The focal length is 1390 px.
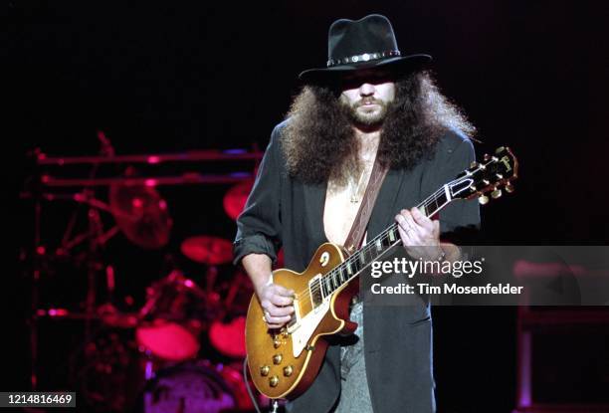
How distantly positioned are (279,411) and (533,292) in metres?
4.42

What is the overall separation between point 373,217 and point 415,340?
0.57 meters

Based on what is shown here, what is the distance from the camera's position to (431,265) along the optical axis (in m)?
4.50

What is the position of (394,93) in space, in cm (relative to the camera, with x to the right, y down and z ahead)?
(36, -45, 552)

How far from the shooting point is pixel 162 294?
1293 cm

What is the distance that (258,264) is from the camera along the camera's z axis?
5668mm

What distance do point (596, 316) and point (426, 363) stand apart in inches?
186

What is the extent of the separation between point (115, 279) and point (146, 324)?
231 cm

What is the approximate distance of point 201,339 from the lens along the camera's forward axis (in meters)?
14.3

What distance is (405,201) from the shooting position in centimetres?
502

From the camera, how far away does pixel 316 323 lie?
4.96 meters

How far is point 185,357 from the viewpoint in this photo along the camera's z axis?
1293cm

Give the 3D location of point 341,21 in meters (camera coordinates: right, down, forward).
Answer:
(0.15, -0.77, 5.76)

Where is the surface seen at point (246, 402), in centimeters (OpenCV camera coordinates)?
(-49, 167, 1179)

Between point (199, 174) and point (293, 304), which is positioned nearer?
point (293, 304)

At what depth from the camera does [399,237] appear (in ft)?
15.4

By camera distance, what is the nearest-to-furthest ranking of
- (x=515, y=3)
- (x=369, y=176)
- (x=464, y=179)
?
(x=464, y=179), (x=369, y=176), (x=515, y=3)

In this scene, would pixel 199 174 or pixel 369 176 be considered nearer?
pixel 369 176

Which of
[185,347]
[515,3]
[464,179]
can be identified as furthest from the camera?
[185,347]

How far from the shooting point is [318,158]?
5645 millimetres

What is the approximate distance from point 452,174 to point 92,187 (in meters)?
9.54

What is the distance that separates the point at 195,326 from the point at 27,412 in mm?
1775

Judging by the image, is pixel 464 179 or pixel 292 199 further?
pixel 292 199
